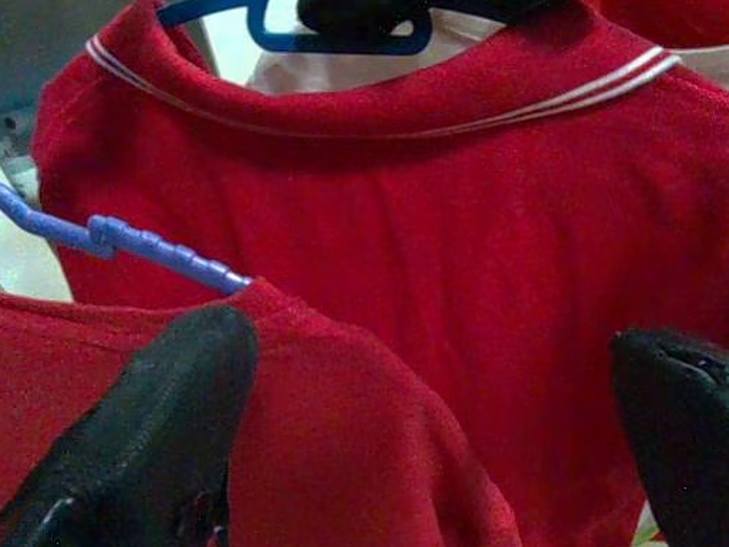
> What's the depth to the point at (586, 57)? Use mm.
About 178 mm.
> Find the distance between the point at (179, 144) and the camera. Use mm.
About 230 mm.
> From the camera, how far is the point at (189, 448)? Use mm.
About 72 mm.
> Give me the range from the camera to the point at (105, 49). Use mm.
About 243 mm.
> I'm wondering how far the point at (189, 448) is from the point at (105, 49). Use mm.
About 223 mm.
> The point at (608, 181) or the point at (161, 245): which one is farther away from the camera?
The point at (608, 181).
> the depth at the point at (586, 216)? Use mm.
About 189 mm.
